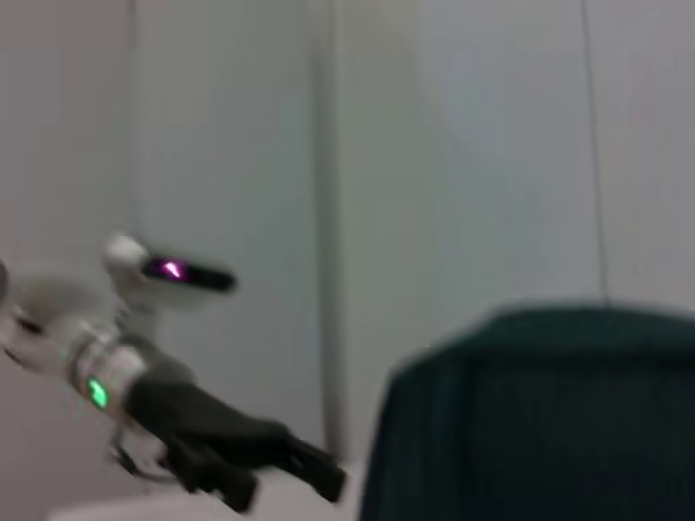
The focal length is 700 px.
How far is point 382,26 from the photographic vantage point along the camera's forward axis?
46.59 inches

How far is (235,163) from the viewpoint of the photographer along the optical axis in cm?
142.1

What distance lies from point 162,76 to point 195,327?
0.505 m

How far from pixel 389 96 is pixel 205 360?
65.7cm

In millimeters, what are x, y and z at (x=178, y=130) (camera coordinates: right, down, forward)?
(-336, -260, 1412)

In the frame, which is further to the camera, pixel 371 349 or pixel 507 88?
pixel 371 349

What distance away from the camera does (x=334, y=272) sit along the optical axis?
143.1cm

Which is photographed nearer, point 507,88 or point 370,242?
point 507,88

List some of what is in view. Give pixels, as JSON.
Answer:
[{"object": "bag", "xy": [551, 428]}]

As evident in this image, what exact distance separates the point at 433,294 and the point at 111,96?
78.1 centimetres

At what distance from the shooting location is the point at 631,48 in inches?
27.49

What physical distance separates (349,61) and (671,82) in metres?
0.748

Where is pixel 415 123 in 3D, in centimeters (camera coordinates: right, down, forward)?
(10.6, -21.5, 109.6)

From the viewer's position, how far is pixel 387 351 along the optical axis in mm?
1204

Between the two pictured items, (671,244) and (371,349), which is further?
(371,349)

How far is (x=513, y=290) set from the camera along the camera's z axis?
2.878ft

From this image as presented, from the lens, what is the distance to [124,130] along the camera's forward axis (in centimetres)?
140.1

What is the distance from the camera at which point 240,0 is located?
56.41 inches
